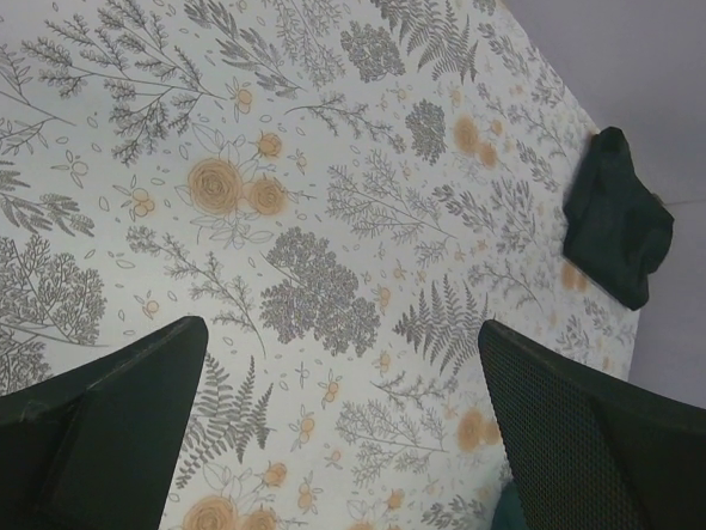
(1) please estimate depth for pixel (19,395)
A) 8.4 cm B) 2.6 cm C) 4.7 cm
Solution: A
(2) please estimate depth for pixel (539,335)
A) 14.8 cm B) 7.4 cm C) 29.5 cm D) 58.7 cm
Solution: D
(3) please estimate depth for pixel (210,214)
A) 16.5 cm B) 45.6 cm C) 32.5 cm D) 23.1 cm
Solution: C
